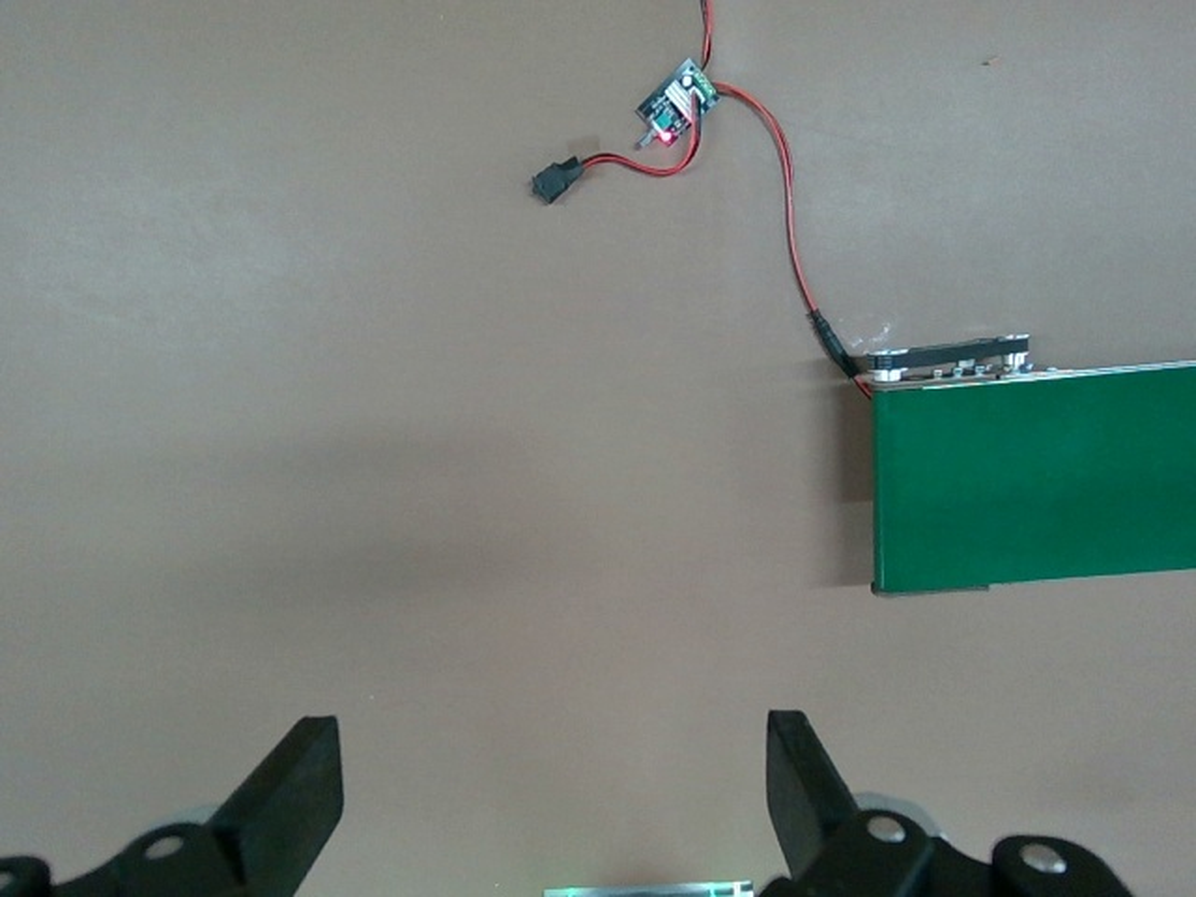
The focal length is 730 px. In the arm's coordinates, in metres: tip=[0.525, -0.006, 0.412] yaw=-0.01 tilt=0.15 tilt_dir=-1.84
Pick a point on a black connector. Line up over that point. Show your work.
Black connector: pixel (557, 176)
Spot straight below the gripper: (611, 411)
Gap right in the picture ≈ -0.037 m
Gap up in the picture ≈ 0.176 m
Picture right, in the arm's axes = (cos(yaw), sin(yaw)) = (cos(-0.01), sin(-0.01)) = (1.000, -0.010)
Picture up, in the arm's axes = (-sin(yaw), cos(yaw)) = (0.010, 1.000)
Move = gap right * picture right + gap up * picture up = -0.037 * (1.000, -0.010) + 0.176 * (0.010, 1.000) = (-0.035, 0.176) m
Target = tip + move = (0.525, -0.006) + (-0.035, 0.176) = (0.490, 0.170) m
Length of the move = sqrt((-0.035)^2 + 0.176^2) = 0.179 m
Lined up to begin with (within 0.02 m)? 0.179 >= 0.02, so no
